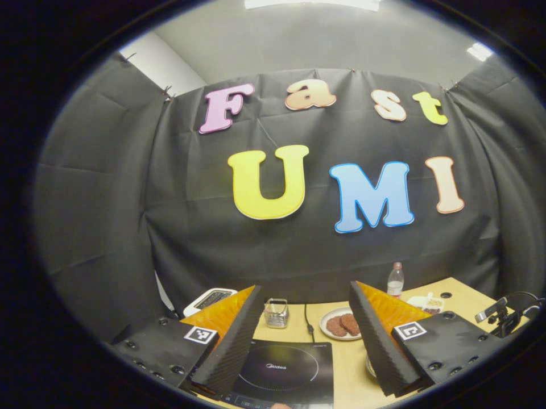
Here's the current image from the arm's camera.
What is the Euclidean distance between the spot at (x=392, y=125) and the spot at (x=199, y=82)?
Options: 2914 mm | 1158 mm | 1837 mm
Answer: 2914 mm
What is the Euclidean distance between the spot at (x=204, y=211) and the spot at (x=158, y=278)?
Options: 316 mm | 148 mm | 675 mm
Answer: 675 mm
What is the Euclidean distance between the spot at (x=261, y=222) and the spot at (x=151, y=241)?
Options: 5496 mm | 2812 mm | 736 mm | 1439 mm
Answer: 736 mm
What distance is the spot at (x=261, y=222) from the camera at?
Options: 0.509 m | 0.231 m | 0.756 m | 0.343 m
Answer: 0.756 m
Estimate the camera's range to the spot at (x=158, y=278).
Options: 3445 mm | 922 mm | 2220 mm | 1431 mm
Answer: 922 mm
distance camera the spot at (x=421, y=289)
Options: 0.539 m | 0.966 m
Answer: 0.539 m
